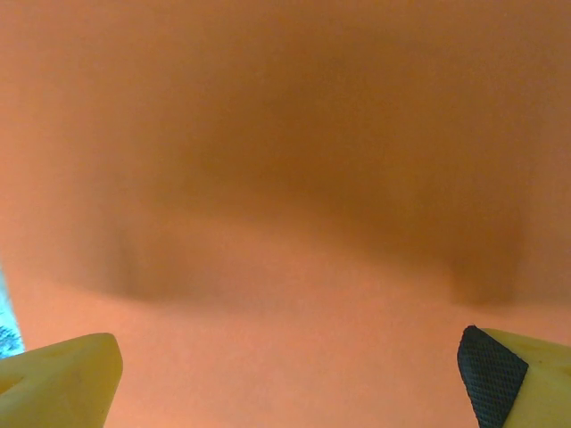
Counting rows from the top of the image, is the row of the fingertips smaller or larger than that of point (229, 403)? smaller
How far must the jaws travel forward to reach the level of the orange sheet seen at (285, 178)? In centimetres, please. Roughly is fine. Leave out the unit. 2
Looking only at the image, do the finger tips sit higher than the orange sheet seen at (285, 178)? no
